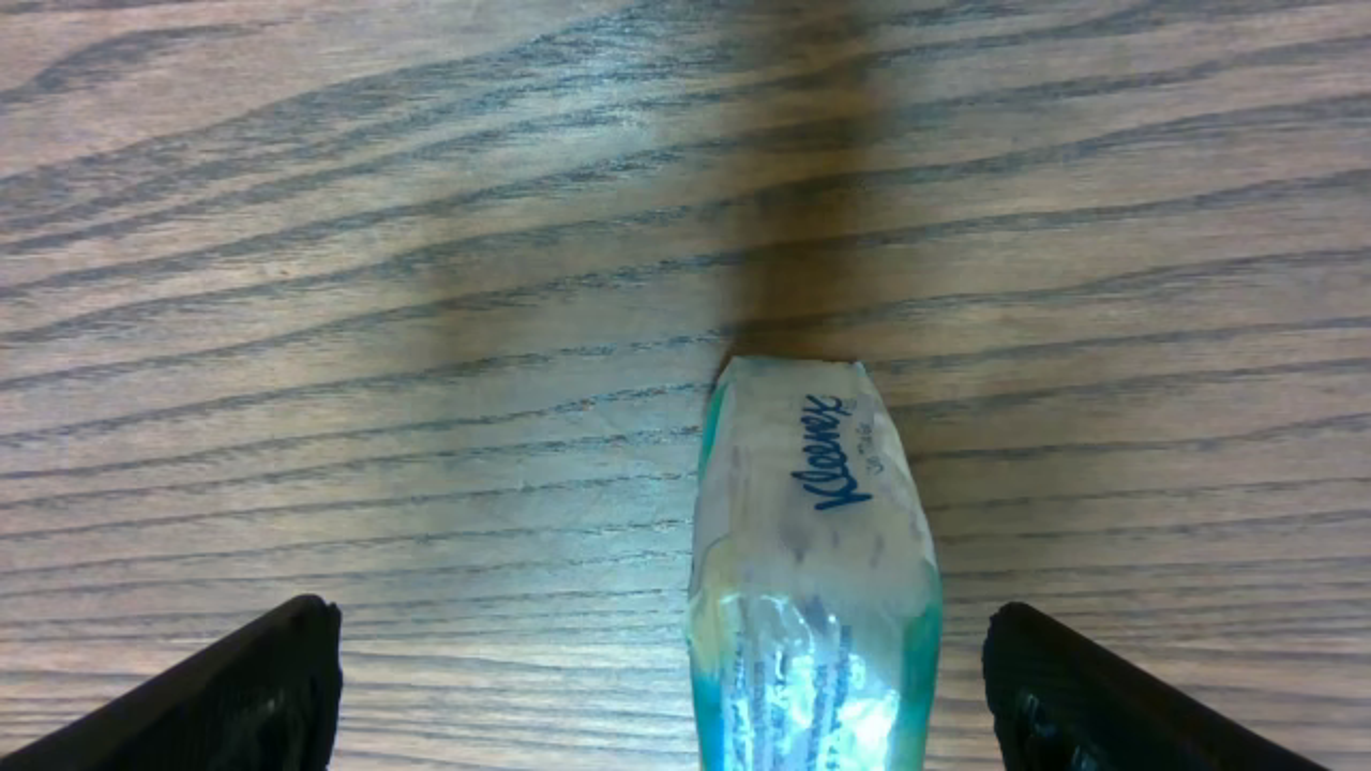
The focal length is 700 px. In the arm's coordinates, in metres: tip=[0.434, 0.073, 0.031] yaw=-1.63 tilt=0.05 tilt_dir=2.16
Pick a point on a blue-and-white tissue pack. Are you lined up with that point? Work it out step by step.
Blue-and-white tissue pack: pixel (817, 587)
Spot straight below the gripper: (688, 486)
Error right in the image ≈ 0.015 m
Error up in the image ≈ 0.022 m, after correcting for the viewing angle (in raw pixels, the point is below the landing spot)
Image right, in the arm's axes = (cos(yaw), sin(yaw)) = (cos(-1.63), sin(-1.63)) = (-0.059, -0.998)
Image up, in the arm's axes = (-sin(yaw), cos(yaw)) = (0.998, -0.059)
Move = error right · image right + error up · image up = 0.015 · (-0.059, -0.998) + 0.022 · (0.998, -0.059) = (0.021, -0.016) m
Goal = tip + move = (0.434, 0.073) + (0.021, -0.016) = (0.455, 0.057) m
Distance to move = √(0.021² + (-0.016)²) = 0.026 m
Lined up (within 0.02 m)? 0.026 ≥ 0.02, so no
